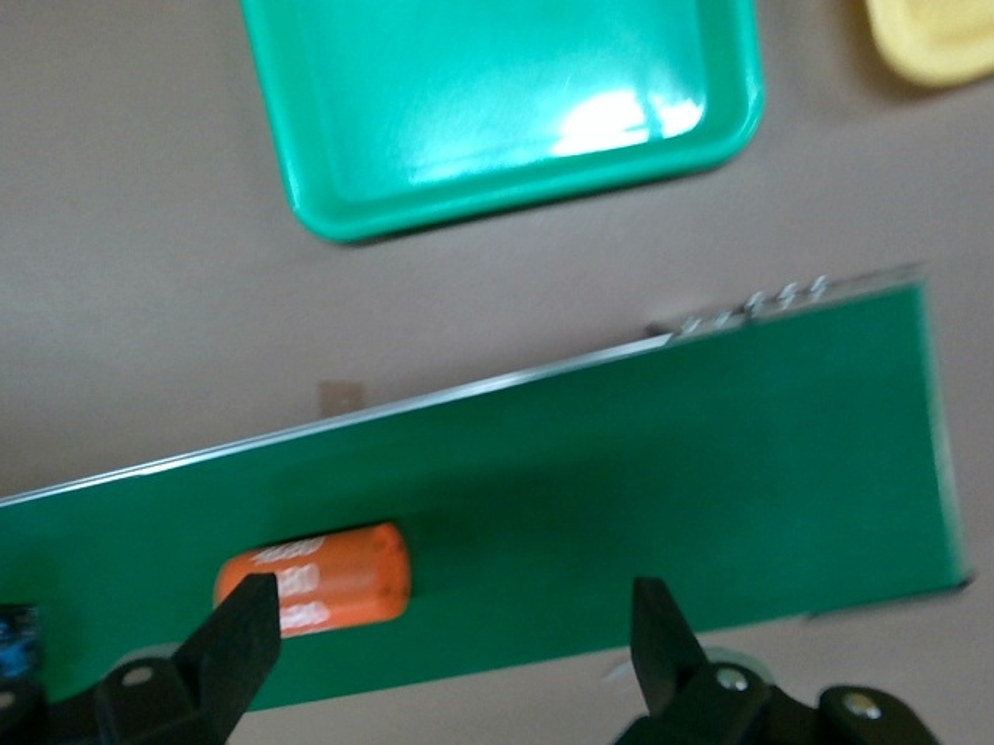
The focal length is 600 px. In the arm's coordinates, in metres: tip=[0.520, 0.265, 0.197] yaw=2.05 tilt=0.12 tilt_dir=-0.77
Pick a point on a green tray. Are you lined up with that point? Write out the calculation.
Green tray: pixel (423, 112)
Going straight down, the gripper lands at: (505, 455)
Gap right in the picture: about -0.050 m
Gap up in the picture: about 0.179 m
Picture right, in the arm's axes = (cos(yaw), sin(yaw)) = (cos(2.05), sin(2.05)) = (-0.461, 0.887)
Picture up, in the arm's axes = (-sin(yaw), cos(yaw)) = (-0.887, -0.461)
Move = gap right * picture right + gap up * picture up = -0.050 * (-0.461, 0.887) + 0.179 * (-0.887, -0.461) = (-0.136, -0.127) m
New position = tip + move = (0.520, 0.265) + (-0.136, -0.127) = (0.384, 0.138) m
Length of the move = sqrt((-0.136)^2 + (-0.127)^2) = 0.186 m
Lined up (within 0.02 m)? 0.186 >= 0.02, so no
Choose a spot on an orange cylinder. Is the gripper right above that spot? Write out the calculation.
Orange cylinder: pixel (339, 581)
Going straight down, the gripper lands at: (505, 455)
Gap right in the picture: about -0.073 m
Gap up in the picture: about -0.049 m
Picture right, in the arm's axes = (cos(yaw), sin(yaw)) = (cos(2.05), sin(2.05)) = (-0.461, 0.887)
Picture up, in the arm's axes = (-sin(yaw), cos(yaw)) = (-0.887, -0.461)
Move = gap right * picture right + gap up * picture up = -0.073 * (-0.461, 0.887) + (-0.049) * (-0.887, -0.461) = (0.077, -0.042) m
New position = tip + move = (0.520, 0.265) + (0.077, -0.042) = (0.597, 0.223) m
Length of the move = sqrt(0.077^2 + (-0.042)^2) = 0.088 m
Lined up (within 0.02 m)? 0.088 >= 0.02, so no
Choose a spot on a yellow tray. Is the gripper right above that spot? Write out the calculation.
Yellow tray: pixel (937, 42)
Going straight down, the gripper lands at: (505, 455)
Gap right in the picture: about 0.210 m
Gap up in the picture: about 0.198 m
Picture right, in the arm's axes = (cos(yaw), sin(yaw)) = (cos(2.05), sin(2.05)) = (-0.461, 0.887)
Picture up, in the arm's axes = (-sin(yaw), cos(yaw)) = (-0.887, -0.461)
Move = gap right * picture right + gap up * picture up = 0.210 * (-0.461, 0.887) + 0.198 * (-0.887, -0.461) = (-0.272, 0.095) m
New position = tip + move = (0.520, 0.265) + (-0.272, 0.095) = (0.248, 0.360) m
Length of the move = sqrt((-0.272)^2 + 0.095^2) = 0.288 m
Lined up (within 0.02 m)? 0.288 >= 0.02, so no
